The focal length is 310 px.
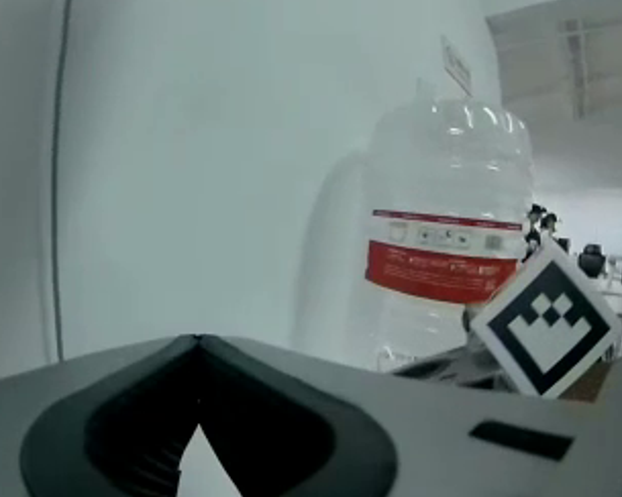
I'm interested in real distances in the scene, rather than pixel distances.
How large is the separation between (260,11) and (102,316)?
0.433m

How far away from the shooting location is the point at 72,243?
23.2cm

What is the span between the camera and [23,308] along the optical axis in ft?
0.677

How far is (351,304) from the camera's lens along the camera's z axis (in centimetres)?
56.6

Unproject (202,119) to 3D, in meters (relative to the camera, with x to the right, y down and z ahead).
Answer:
(-0.115, -0.145, 0.308)

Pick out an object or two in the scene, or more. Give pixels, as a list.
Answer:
- large clear water bottle (443, 255)

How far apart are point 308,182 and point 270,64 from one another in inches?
6.86

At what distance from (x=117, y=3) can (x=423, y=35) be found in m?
0.740

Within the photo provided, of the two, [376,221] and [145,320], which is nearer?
[145,320]

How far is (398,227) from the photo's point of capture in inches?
16.00

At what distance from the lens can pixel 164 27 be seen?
0.253 m

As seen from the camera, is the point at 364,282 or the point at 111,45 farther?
the point at 364,282

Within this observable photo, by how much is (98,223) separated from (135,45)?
0.194 m

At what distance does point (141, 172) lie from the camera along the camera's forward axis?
26.9 centimetres

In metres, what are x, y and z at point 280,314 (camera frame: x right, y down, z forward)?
(-0.041, 0.094, 0.446)

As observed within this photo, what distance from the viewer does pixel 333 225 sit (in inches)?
19.48

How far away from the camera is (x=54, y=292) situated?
22.6cm

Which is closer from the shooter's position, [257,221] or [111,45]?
[111,45]
